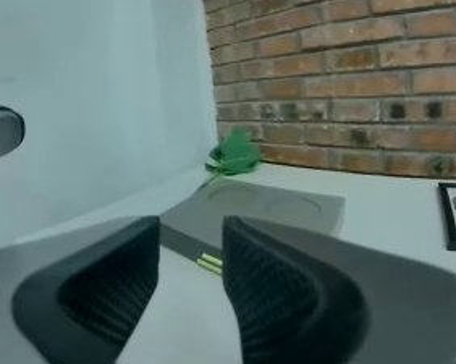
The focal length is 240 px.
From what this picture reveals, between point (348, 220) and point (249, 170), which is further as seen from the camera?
point (249, 170)

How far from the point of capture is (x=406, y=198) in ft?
1.45

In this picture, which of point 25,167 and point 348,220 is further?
point 25,167

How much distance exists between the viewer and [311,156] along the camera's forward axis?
24.85 inches

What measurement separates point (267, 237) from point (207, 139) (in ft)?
2.29

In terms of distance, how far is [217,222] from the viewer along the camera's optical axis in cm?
36.5

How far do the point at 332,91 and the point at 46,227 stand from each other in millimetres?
804

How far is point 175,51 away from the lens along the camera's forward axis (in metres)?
0.61

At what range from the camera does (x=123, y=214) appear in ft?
1.62

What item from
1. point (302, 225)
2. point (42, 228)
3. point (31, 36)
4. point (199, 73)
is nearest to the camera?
point (302, 225)

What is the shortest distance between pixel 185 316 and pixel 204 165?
0.50 m

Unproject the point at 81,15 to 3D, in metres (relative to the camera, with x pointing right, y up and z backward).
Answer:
(-0.408, 0.440, -0.487)

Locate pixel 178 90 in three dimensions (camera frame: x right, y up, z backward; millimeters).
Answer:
(-139, 258, -649)

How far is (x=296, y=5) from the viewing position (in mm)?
494

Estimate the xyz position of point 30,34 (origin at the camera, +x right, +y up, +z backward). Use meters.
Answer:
(-0.494, 0.330, -0.404)

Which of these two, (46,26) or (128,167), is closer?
(46,26)

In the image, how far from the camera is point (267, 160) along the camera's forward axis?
28.03 inches

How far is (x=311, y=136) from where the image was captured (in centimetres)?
61.2

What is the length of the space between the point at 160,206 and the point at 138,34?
477 millimetres

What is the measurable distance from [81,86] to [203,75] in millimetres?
370

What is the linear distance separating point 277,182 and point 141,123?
1.361ft

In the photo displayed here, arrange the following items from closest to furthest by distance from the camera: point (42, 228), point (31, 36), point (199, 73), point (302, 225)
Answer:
point (302, 225), point (31, 36), point (42, 228), point (199, 73)

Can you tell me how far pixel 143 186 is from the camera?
776mm
